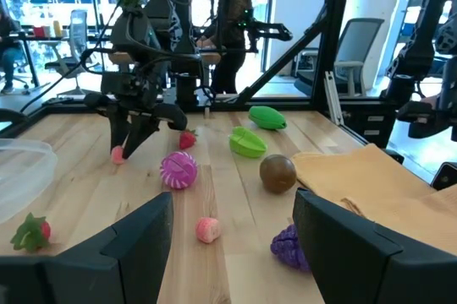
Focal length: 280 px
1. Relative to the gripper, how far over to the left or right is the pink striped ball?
left 4.8 cm
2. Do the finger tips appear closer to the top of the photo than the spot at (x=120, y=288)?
yes
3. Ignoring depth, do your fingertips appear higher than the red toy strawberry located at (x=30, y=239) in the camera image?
yes
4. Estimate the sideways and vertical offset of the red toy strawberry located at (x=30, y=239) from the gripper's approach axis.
left 19.6 cm, then down 12.7 cm
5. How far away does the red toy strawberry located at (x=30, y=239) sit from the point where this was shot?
28.7 cm
